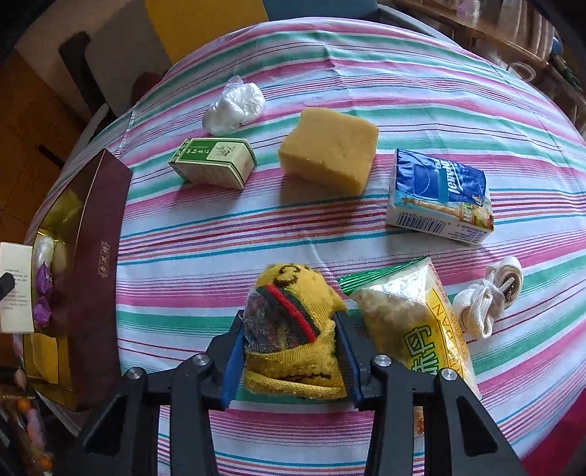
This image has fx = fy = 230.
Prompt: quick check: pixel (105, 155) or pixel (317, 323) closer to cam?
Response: Should be pixel (317, 323).

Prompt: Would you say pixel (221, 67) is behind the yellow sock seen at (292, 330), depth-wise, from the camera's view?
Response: yes

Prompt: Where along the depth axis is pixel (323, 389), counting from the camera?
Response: That's 8.6 cm.

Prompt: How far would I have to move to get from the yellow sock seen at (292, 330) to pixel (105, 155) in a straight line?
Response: Around 27.0 cm.

